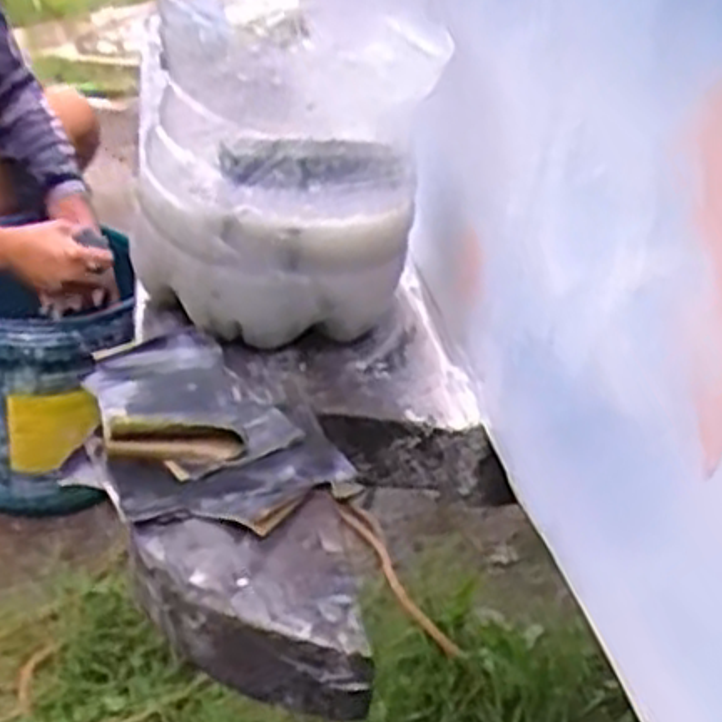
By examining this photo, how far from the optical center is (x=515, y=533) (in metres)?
1.60

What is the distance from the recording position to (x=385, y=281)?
0.65 m

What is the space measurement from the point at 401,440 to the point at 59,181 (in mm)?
1108

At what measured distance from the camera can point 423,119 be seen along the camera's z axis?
0.65 meters

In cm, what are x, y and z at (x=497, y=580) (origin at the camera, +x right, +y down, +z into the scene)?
(18.7, 30.2, 156.0)

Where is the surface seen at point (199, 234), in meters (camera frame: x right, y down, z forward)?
(-0.089, -0.070, 0.611)

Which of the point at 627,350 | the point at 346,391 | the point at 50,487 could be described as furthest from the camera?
the point at 50,487

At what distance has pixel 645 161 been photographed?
453mm

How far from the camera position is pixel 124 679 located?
4.133 ft

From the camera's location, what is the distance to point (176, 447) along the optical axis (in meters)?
0.54

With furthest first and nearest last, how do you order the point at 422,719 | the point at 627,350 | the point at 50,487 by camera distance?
the point at 50,487, the point at 422,719, the point at 627,350

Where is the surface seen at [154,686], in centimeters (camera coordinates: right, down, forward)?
(-23.2, 36.4, 126.3)

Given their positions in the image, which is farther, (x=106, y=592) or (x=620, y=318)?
(x=106, y=592)

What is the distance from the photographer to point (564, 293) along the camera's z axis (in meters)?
0.52

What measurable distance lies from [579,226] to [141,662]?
3.038ft

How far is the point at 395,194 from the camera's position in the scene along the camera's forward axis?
0.64 meters

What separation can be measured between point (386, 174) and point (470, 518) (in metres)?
1.06

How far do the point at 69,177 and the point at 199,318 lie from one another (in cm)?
101.8

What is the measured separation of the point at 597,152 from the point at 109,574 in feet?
3.28

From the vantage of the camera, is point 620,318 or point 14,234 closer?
point 620,318

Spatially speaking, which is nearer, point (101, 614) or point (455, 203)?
point (455, 203)

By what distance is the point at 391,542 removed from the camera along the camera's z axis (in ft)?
5.31

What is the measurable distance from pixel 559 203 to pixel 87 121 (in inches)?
56.27
